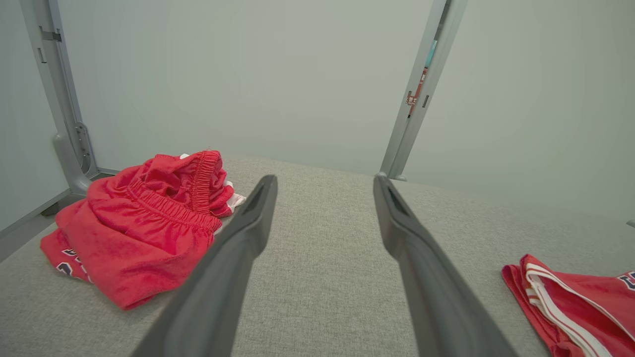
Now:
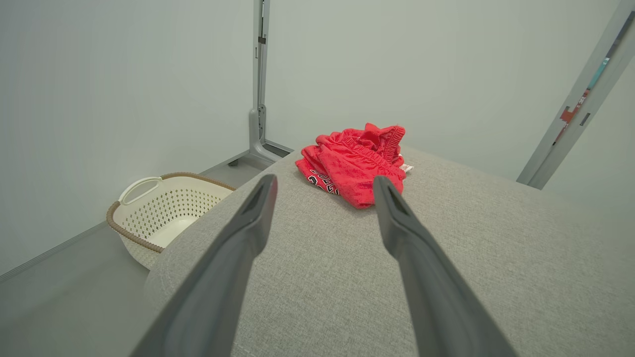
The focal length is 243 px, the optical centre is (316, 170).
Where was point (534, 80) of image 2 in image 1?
[376, 68]
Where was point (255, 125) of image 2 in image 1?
[69, 153]
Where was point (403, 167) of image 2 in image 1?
[231, 202]
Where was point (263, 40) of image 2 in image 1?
[57, 37]
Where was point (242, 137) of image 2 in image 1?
[55, 174]
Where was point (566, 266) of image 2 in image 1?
hidden
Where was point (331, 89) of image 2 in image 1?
[171, 94]
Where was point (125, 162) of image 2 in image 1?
out of view
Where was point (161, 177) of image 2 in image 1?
out of view
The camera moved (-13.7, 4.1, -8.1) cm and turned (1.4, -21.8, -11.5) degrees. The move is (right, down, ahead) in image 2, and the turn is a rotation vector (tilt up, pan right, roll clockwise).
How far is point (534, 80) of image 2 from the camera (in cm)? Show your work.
In image 1: (376, 68)
Lens distortion: too large to triangulate
Depth by eye ≈ 62.1 cm
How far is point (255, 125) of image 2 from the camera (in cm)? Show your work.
In image 1: (69, 153)
Lens distortion: too large to triangulate
Depth by eye ≈ 94.6 cm
